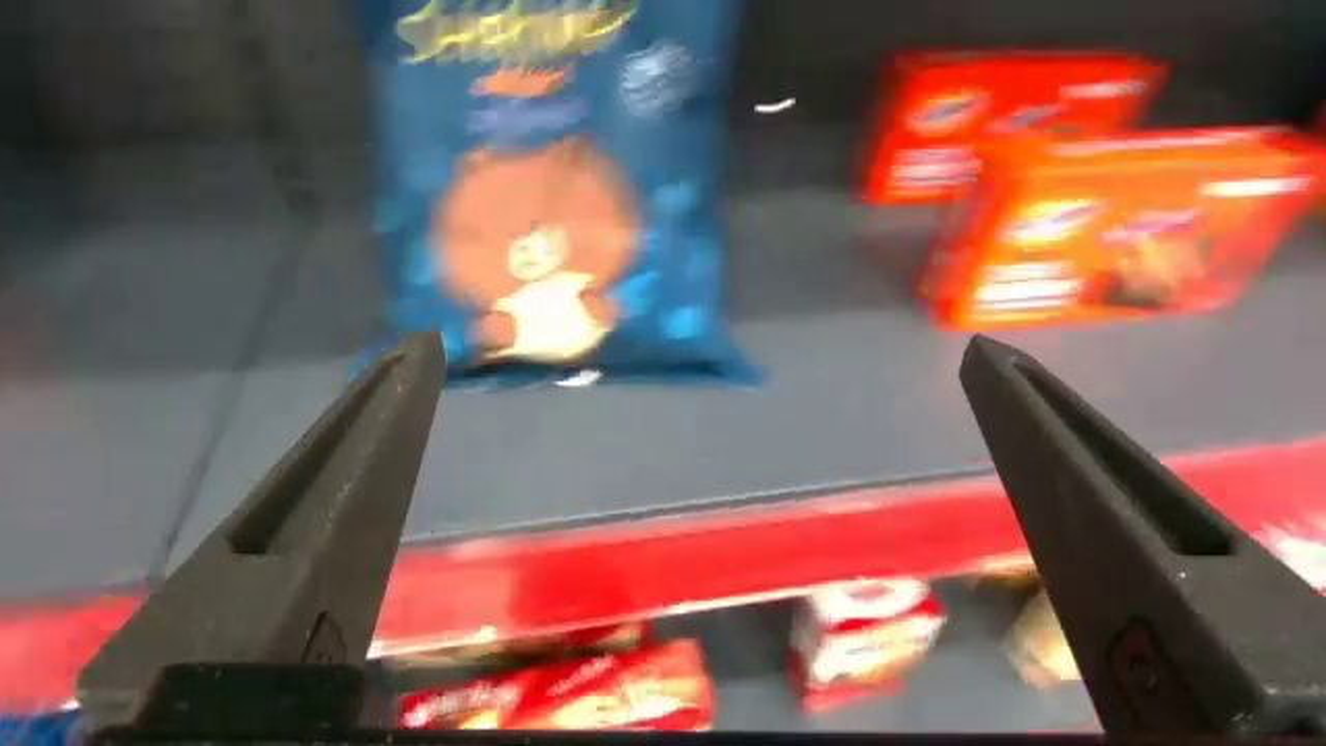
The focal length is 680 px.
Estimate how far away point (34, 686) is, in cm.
24.9
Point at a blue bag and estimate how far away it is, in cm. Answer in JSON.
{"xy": [550, 177], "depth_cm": 28.7}
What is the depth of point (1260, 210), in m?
0.34
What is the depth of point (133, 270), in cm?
38.9
